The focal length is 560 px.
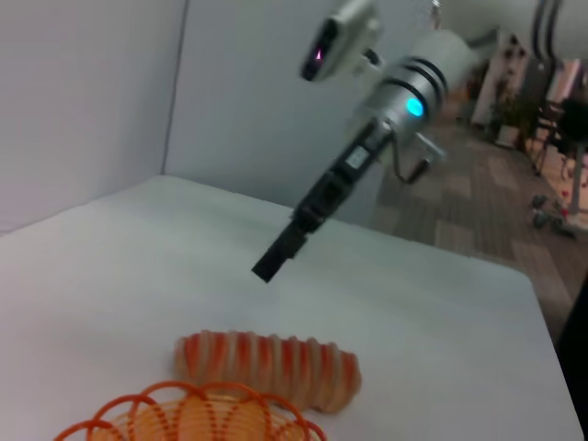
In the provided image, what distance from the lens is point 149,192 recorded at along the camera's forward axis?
2.658ft

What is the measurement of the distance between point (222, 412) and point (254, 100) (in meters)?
0.616

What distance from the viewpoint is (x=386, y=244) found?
30.81 inches

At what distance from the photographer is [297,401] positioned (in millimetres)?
400

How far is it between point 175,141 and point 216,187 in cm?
9.8

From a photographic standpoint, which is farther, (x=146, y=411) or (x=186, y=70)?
(x=186, y=70)

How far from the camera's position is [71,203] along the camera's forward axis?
2.256ft

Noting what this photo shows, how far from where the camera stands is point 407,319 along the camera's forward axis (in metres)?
0.582

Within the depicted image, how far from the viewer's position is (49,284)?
1.688ft

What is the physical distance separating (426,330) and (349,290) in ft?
0.315

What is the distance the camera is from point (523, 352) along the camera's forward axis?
0.562 metres

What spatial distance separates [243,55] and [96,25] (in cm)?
26.6

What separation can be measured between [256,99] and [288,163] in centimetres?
11.4

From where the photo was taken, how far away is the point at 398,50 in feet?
2.736

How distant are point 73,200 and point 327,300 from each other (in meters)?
0.340

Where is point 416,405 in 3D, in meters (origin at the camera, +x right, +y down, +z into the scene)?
(0.101, 0.144, 0.443)

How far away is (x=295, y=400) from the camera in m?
0.399

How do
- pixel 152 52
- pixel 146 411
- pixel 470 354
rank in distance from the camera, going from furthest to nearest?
pixel 152 52
pixel 470 354
pixel 146 411

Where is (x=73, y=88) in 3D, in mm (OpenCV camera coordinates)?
(-240, -151, 632)

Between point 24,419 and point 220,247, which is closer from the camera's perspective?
point 24,419

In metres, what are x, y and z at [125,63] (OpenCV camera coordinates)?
(-0.207, -0.204, 0.720)

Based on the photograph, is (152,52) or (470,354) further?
(152,52)

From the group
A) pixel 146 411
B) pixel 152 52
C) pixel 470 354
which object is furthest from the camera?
pixel 152 52
